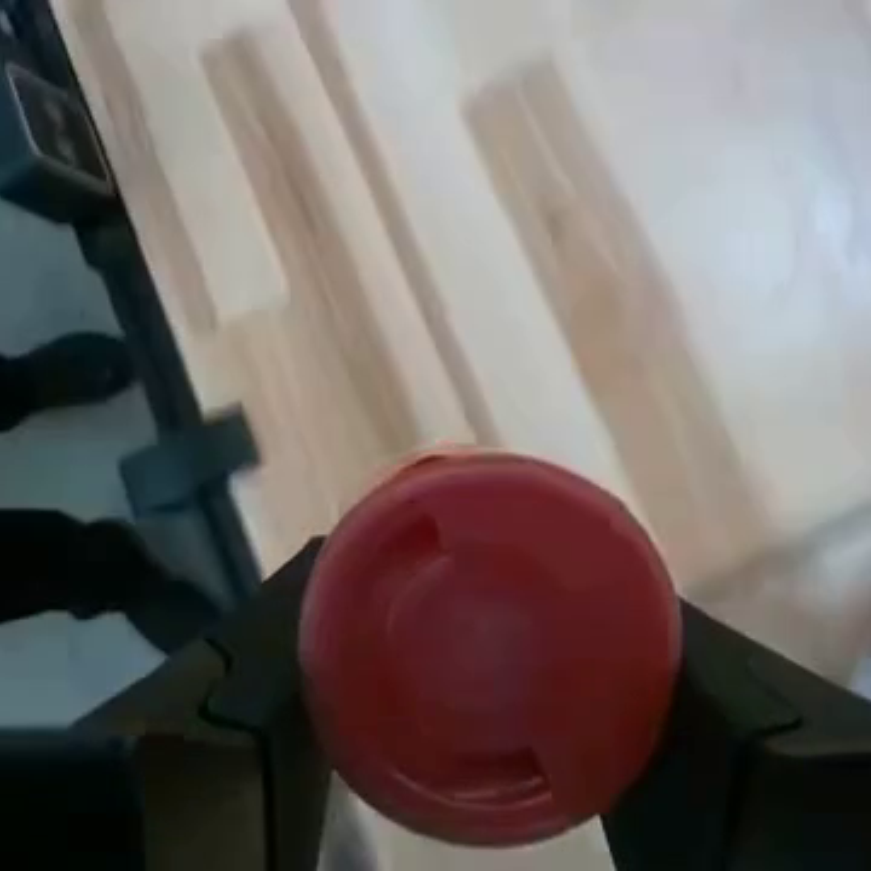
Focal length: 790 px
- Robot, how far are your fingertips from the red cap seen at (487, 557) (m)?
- 0.038m
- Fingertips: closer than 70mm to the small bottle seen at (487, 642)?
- yes
